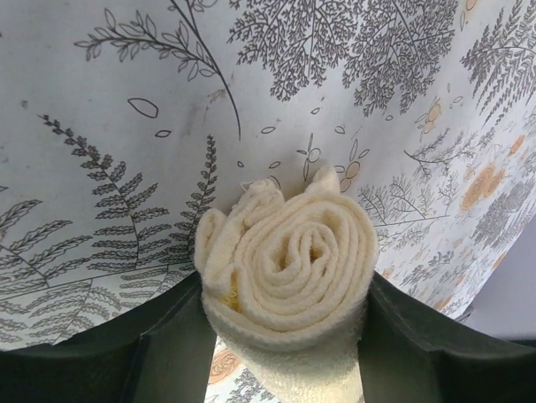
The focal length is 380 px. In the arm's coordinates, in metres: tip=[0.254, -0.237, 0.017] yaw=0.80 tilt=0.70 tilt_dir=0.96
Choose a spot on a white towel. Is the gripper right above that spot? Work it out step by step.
White towel: at (287, 252)
Going straight down, the gripper lands at: (258, 241)
Gap right in the picture ~ -0.007 m (measured in the arm's xy plane; from this camera angle, the point appears right of the landing spot)
Gap up in the picture ~ 0.023 m (measured in the arm's xy plane; from this camera angle, the point appears below the landing spot)
Picture right, in the arm's axes = (cos(yaw), sin(yaw)) = (cos(0.80), sin(0.80)) = (0.697, 0.717)
Picture up, in the arm's axes = (-sin(yaw), cos(yaw)) = (-0.717, 0.697)
Move = gap right * picture right + gap up * picture up = -0.007 * (0.697, 0.717) + 0.023 * (-0.717, 0.697) = (-0.021, 0.011) m
Goal = tip + move = (0.254, -0.237) + (-0.021, 0.011) = (0.233, -0.226) m
Distance to move = sqrt((-0.021)**2 + 0.011**2) = 0.024 m
Lined up (within 0.02 m)? 0.024 >= 0.02, so no
